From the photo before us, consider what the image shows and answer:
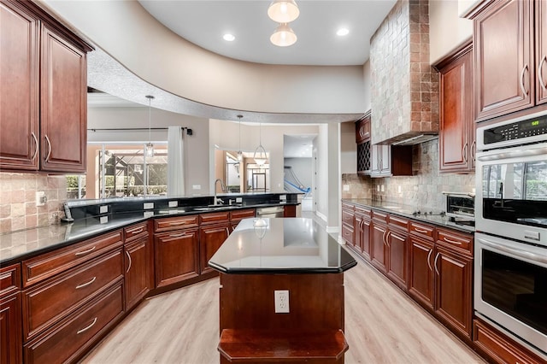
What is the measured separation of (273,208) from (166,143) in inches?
145

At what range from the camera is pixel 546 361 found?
140 centimetres

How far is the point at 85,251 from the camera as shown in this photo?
73.2 inches

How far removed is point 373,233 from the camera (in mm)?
3654

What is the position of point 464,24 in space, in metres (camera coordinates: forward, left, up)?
(2.27, -1.71, 1.42)

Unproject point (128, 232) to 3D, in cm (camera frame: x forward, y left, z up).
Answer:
(245, 141, -49)

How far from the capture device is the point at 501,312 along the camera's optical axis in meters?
1.66

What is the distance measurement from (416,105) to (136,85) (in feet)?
10.4

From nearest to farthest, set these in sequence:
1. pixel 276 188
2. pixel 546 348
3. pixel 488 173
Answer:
pixel 546 348 < pixel 488 173 < pixel 276 188

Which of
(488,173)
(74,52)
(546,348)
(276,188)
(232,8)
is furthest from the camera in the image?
(276,188)

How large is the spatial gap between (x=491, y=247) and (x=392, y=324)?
1.12 m

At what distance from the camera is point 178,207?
3.74 meters

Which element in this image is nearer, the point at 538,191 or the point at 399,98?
the point at 538,191

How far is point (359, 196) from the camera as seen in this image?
16.8 ft

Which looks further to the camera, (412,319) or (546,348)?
(412,319)

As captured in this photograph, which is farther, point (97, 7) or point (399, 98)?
point (399, 98)

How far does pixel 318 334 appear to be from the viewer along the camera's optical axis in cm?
128

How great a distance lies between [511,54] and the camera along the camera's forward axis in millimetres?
1622

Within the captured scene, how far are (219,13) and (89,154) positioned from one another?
18.6 ft

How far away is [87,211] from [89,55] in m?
1.53

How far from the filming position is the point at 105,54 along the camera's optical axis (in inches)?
90.9

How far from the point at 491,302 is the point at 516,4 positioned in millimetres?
1944

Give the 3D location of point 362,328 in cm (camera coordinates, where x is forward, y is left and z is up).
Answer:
(226, -80, -131)
